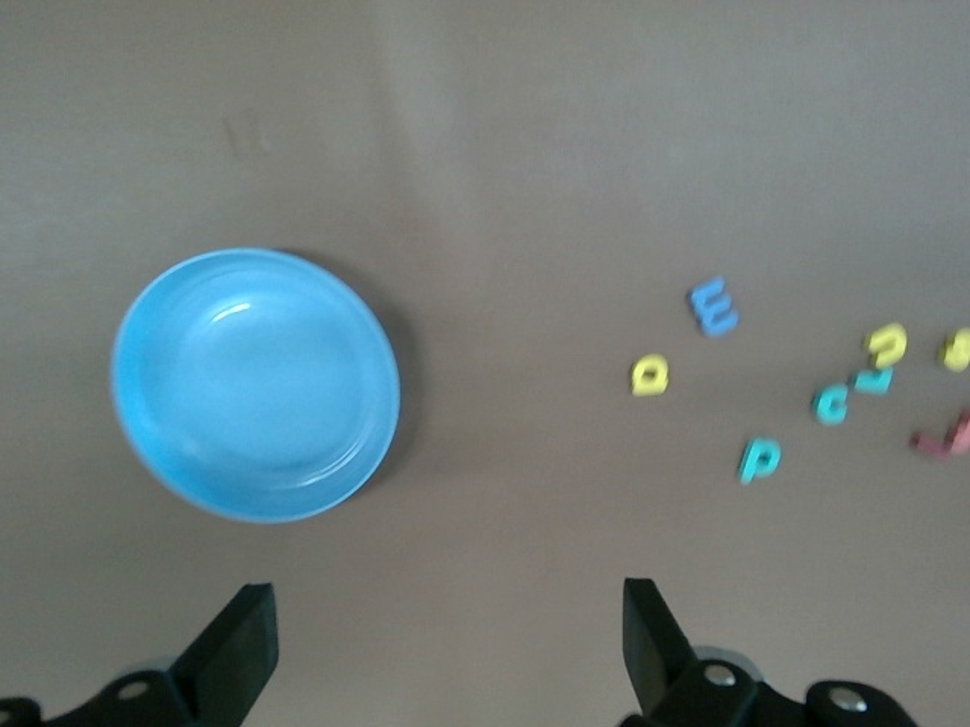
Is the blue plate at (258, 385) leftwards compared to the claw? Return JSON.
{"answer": true}
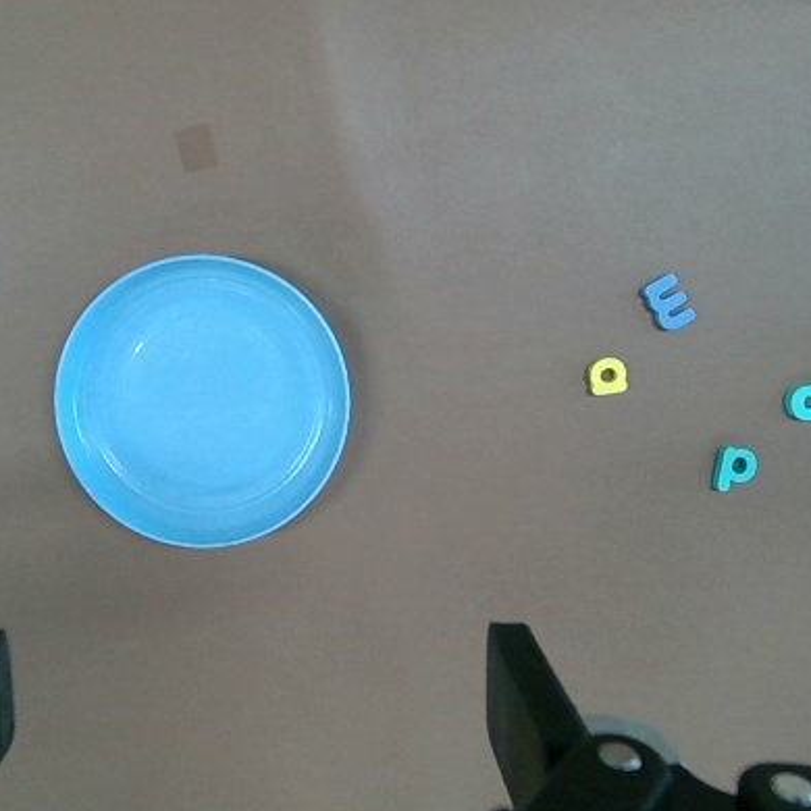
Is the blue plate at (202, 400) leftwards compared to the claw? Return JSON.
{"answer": true}
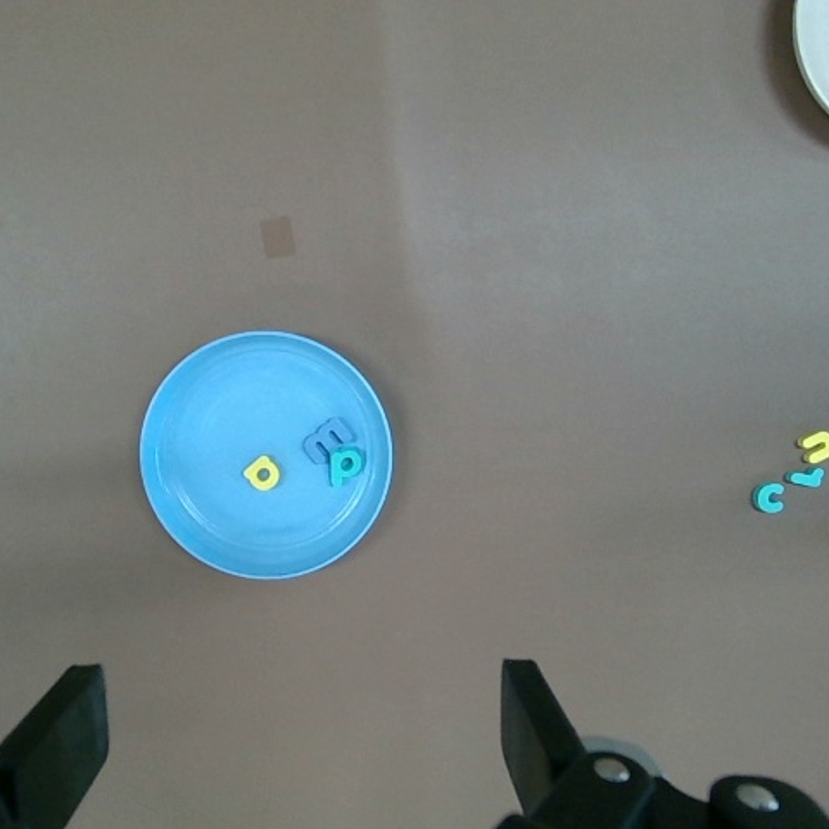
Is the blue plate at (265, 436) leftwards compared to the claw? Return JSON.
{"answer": true}
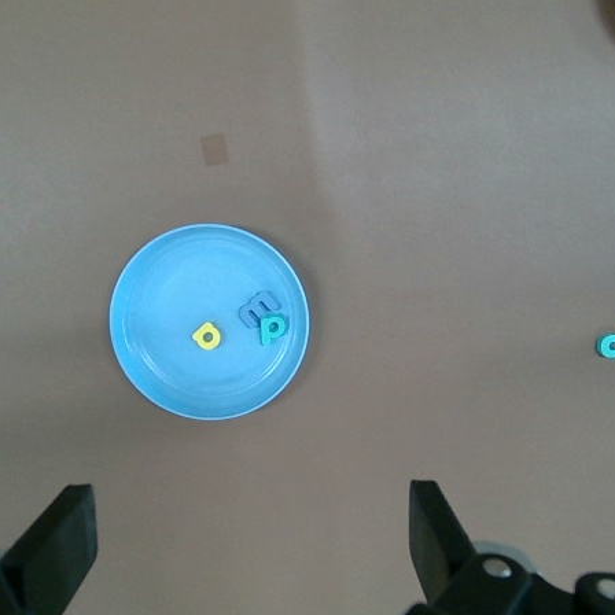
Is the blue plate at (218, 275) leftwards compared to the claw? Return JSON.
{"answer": true}
